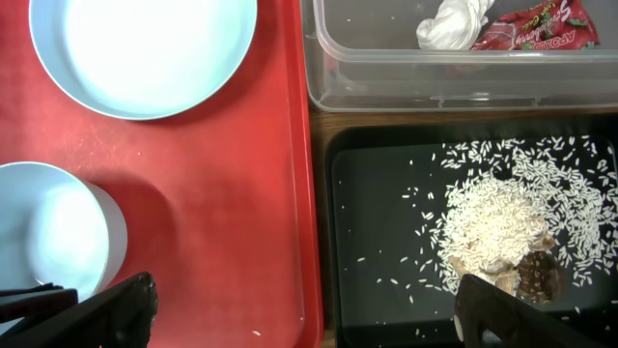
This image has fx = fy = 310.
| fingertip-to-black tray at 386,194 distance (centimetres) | 18 |
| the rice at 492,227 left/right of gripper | right |
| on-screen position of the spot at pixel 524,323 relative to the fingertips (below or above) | below |
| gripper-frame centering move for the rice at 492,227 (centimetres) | right: 15 and down: 8 |
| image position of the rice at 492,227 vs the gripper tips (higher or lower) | higher |
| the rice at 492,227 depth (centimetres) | 26 |
